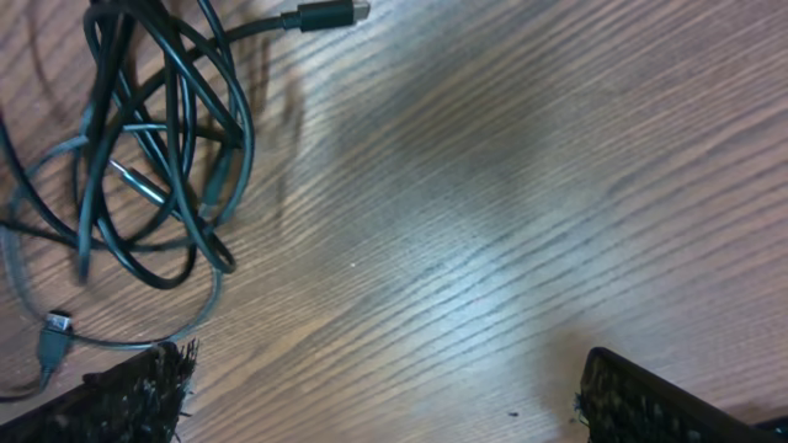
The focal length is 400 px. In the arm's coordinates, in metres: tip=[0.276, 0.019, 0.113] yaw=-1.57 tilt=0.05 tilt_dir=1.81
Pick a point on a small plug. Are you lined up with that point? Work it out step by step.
Small plug: at (56, 337)
Spot straight below the gripper: (404, 186)
Error right in the image ≈ -0.234 m
Error up in the image ≈ -0.117 m
Image right, in the arm's axes = (cos(yaw), sin(yaw)) = (cos(-1.57), sin(-1.57)) = (0.001, -1.000)
Image up, in the arm's axes = (-sin(yaw), cos(yaw)) = (1.000, 0.001)
Move = error right × image right + error up × image up = -0.234 × (0.001, -1.000) + (-0.117) × (1.000, 0.001) = (-0.117, 0.234) m
New position = tip + move = (0.276, 0.019) + (-0.117, 0.234) = (0.159, 0.253) m
Distance to move = √((-0.117)² + 0.234²) = 0.262 m
Lined up (within 0.02 m)? 0.262 ≥ 0.02, so no
